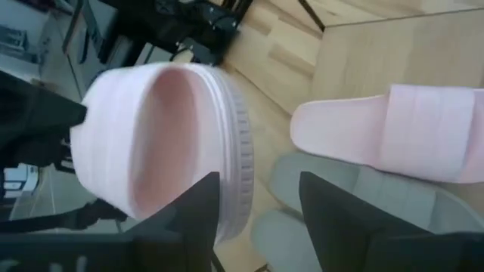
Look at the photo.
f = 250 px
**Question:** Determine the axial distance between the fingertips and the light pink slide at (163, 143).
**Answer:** Around 47 mm.

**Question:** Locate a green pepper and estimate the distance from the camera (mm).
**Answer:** Not visible.

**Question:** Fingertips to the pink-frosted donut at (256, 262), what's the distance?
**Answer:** No pink-frosted donut visible.

